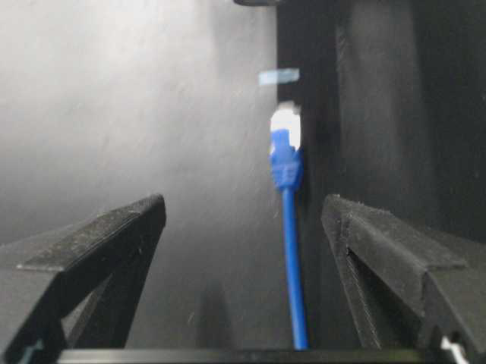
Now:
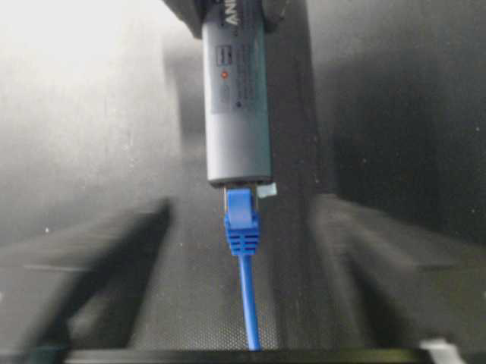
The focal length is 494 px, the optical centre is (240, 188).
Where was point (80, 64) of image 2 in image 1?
out of view
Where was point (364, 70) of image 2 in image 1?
out of view
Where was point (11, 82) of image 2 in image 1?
out of view
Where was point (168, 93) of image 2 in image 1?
out of view
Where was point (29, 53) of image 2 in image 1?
out of view
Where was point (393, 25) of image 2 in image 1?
out of view
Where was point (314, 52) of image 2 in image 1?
out of view
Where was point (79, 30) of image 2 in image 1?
out of view
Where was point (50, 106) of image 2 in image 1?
out of view
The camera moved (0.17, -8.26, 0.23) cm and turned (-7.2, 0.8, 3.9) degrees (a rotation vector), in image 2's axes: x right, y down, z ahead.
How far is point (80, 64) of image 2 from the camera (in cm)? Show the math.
Match in image 1: out of view, so can't triangulate
Estimated depth ≈ 22.7 cm
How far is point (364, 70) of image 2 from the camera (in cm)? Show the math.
Match in image 1: out of view, so can't triangulate
Estimated depth ≈ 20.6 cm
